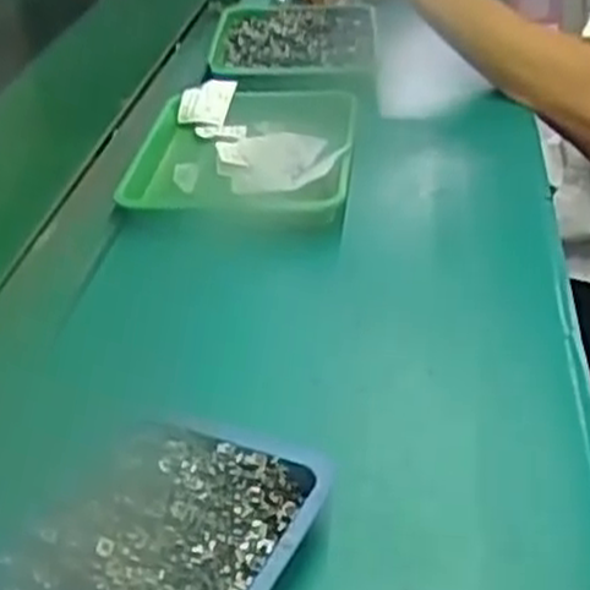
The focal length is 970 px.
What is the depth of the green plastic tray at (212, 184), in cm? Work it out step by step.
Edges: (119, 181), (347, 194)
Actual size ~ 18.1 cm
Apparent size = sqrt((347 - 119)**2 + (194 - 181)**2) = 228 px
Depth = focal length * actual size / apparent size = 970 * 18.1 / 228 = 77.0 cm
